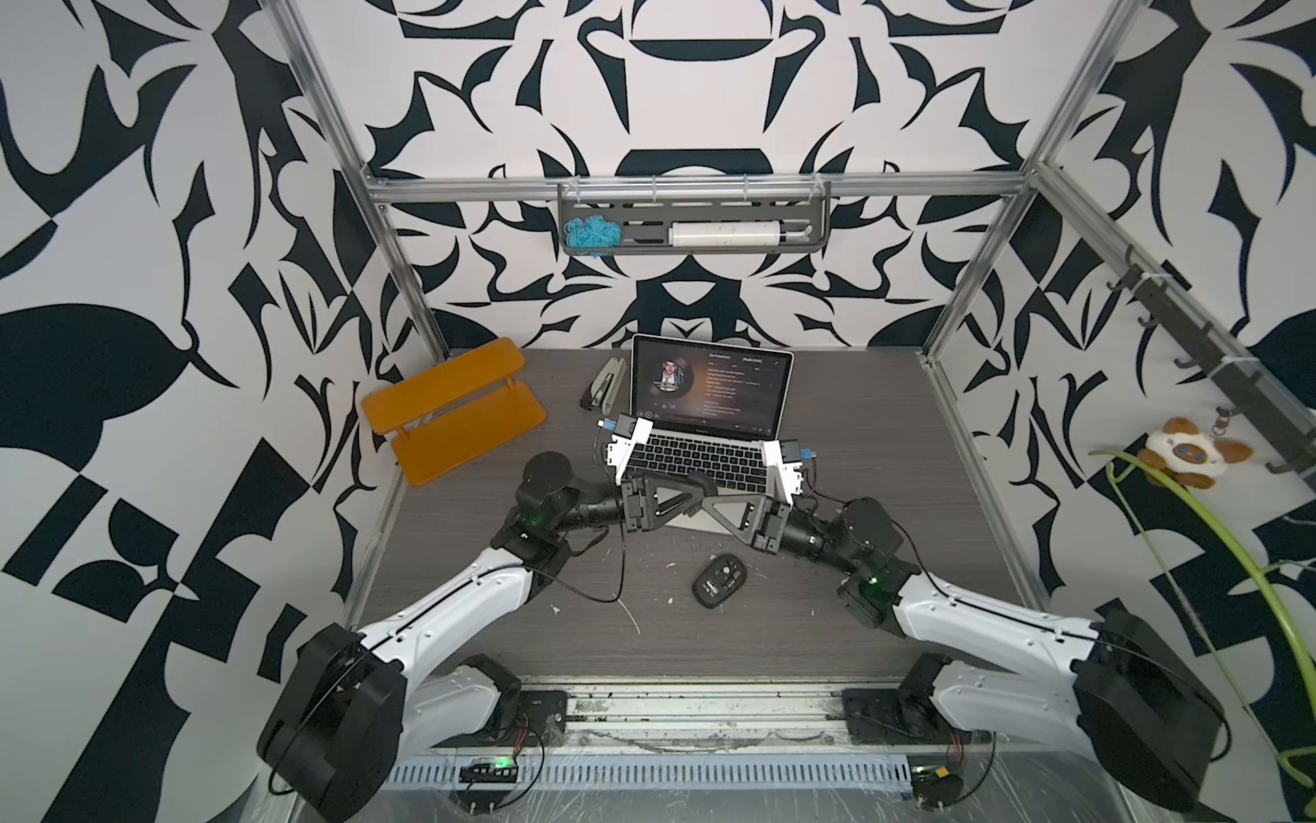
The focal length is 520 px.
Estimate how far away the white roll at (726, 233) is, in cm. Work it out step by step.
Physical size ≈ 20.4 cm
Edge pixels: (668, 233), (785, 233)
Size in pixels = 785 - 668 = 117 px
Depth = focal length × physical size / size in pixels = 520 × 20.4 / 117 = 90.7 cm
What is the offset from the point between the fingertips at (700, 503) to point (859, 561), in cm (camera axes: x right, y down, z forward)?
17.9, 5.2, -7.3
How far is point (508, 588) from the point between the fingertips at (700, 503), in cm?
25.4
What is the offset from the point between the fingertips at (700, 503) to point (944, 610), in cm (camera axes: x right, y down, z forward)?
24.8, 8.8, -12.6
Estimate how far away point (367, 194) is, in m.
0.931
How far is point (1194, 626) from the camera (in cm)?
62.3
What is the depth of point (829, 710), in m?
0.764
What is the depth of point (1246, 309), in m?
0.602
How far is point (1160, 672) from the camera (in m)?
0.430
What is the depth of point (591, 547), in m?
0.681
